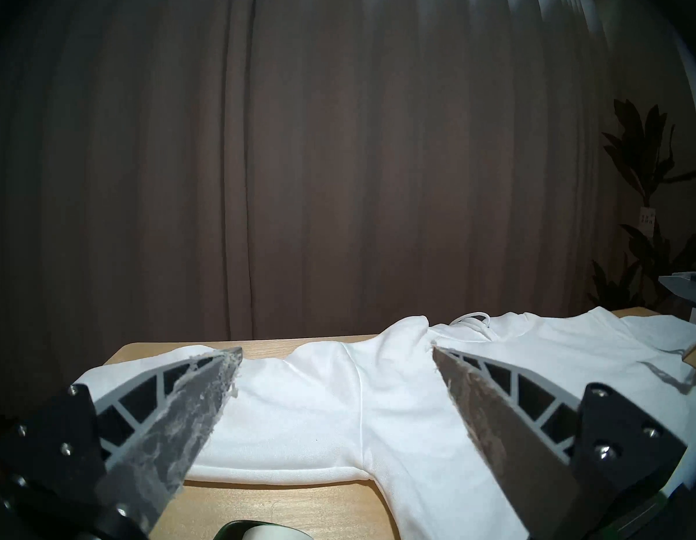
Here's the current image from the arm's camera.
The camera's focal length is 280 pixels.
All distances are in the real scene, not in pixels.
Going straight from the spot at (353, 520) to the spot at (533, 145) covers 1398mm.
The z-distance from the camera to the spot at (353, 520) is 170mm.
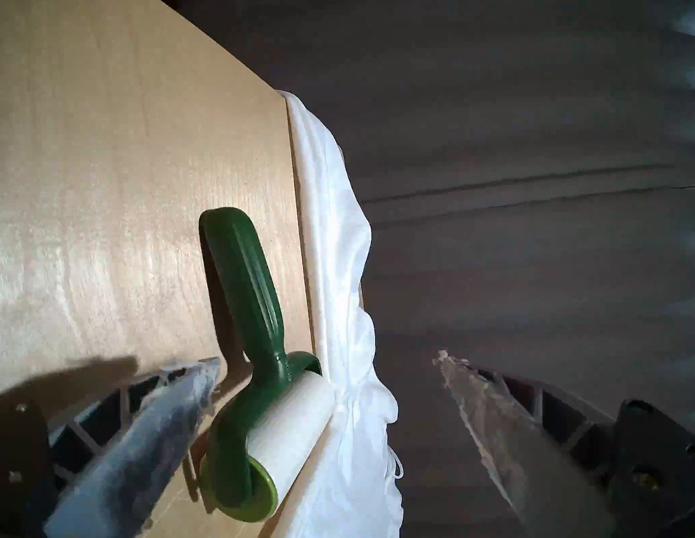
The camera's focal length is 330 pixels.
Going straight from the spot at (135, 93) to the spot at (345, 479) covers 397mm.
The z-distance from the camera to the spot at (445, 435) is 1183mm.
